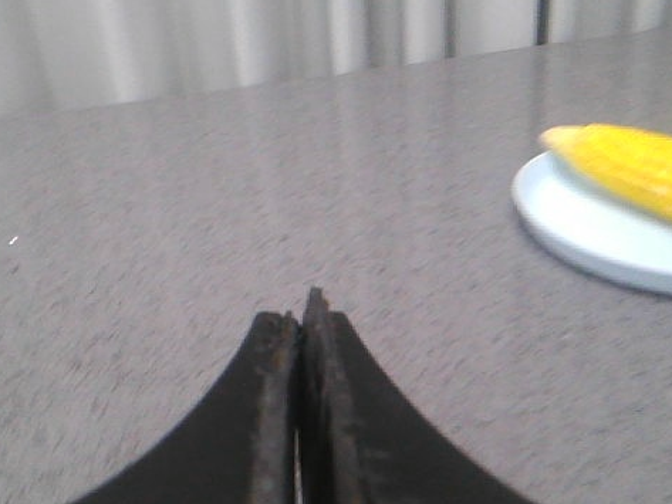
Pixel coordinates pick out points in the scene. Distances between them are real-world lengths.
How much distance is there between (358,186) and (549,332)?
19.9 centimetres

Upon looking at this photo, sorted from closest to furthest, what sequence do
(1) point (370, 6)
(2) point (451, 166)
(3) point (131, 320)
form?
(3) point (131, 320)
(2) point (451, 166)
(1) point (370, 6)

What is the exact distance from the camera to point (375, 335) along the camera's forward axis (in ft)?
1.206

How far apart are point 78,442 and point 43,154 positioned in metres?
0.371

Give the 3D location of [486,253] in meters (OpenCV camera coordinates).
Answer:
(0.091, 0.001, 0.430)

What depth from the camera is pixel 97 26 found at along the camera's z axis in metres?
0.685

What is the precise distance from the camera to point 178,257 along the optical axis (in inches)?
17.48

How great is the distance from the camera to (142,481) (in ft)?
0.227

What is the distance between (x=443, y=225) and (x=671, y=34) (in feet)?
1.707

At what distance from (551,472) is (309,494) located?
0.217m

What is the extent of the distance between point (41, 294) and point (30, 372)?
0.075 metres

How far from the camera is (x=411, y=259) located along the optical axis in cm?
42.8

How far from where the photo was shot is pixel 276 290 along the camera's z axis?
40.7 centimetres

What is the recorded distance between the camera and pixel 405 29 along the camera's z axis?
0.775m

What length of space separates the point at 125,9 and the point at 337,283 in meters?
0.433

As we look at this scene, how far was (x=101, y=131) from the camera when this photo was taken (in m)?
0.654

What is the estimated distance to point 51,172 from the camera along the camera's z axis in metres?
0.574

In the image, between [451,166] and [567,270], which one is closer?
[567,270]

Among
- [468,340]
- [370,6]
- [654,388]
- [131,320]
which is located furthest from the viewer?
[370,6]

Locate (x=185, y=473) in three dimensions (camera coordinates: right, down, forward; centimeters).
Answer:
(-1.5, 2.2, 7.1)

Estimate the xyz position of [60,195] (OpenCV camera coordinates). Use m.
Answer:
(-0.215, -0.044, 0.535)

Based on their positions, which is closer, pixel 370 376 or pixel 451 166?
pixel 370 376
